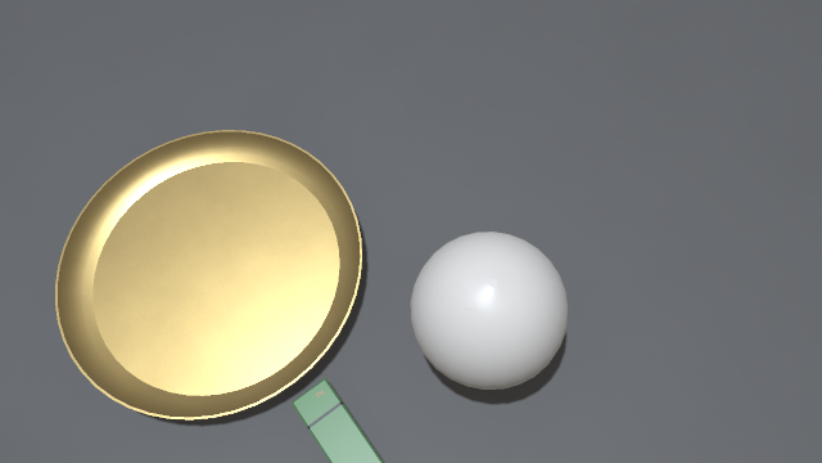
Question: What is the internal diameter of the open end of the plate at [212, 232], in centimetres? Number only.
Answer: 14.6

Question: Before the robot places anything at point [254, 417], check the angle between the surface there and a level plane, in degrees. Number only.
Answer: 0

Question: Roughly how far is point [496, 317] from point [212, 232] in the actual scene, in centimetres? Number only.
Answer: 16.3

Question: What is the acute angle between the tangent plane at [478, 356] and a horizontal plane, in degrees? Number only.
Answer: 51

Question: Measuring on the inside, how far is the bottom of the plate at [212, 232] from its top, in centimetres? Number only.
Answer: 1.2

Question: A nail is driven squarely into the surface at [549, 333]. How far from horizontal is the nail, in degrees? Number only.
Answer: 34

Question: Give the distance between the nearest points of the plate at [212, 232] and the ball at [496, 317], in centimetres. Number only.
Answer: 3.0

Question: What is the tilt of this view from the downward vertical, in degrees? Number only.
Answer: 24

